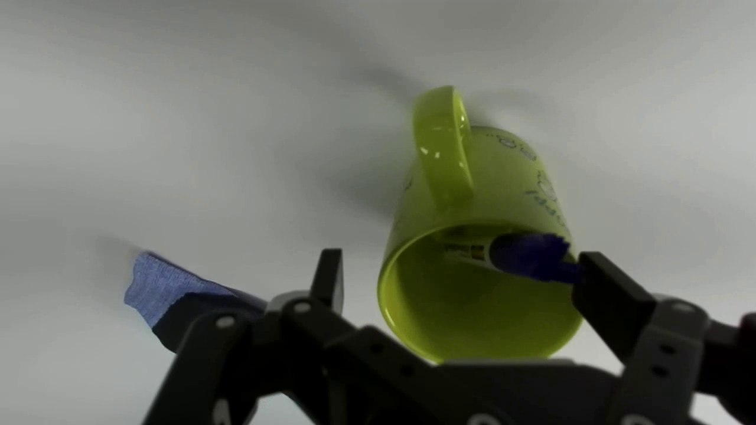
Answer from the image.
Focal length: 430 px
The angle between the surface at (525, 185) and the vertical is 3°.
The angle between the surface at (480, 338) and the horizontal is 90°.
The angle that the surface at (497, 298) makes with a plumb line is 4°.
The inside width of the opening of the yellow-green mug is 8 cm.
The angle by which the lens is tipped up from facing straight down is 35°.
